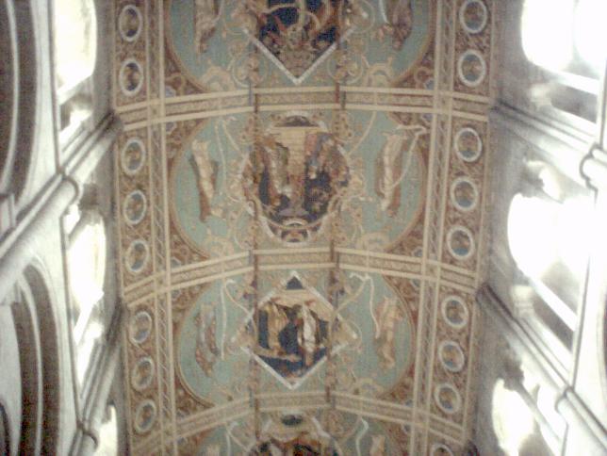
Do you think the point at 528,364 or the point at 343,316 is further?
the point at 343,316

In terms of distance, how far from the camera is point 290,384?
13922 mm

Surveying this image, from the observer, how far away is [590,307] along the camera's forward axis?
8.57 meters

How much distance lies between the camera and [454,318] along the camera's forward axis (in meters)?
12.6

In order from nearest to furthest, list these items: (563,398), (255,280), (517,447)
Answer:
1. (563,398)
2. (517,447)
3. (255,280)

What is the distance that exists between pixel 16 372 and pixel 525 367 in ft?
18.8

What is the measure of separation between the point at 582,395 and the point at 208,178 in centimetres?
580

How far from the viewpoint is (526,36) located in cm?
1042

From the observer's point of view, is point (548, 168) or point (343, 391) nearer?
point (548, 168)

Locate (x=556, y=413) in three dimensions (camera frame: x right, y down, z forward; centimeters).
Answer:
(271, 199, 1012)

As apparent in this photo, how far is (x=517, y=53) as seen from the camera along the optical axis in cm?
1068

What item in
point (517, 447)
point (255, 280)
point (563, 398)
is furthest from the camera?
point (255, 280)

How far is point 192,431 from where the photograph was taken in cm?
1346

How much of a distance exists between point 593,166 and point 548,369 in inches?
99.0

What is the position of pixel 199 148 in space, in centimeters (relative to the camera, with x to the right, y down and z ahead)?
(-136, -104, 1234)

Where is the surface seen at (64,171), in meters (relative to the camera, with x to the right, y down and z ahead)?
(-2.13, -0.50, 8.39)

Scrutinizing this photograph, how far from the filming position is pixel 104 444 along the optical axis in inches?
452

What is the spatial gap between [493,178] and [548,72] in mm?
2094

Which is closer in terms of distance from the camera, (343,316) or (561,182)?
(561,182)

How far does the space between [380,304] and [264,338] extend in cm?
175

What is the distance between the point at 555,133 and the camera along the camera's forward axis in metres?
9.34

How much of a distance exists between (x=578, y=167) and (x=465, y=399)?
16.4 feet

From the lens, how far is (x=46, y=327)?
8336 millimetres
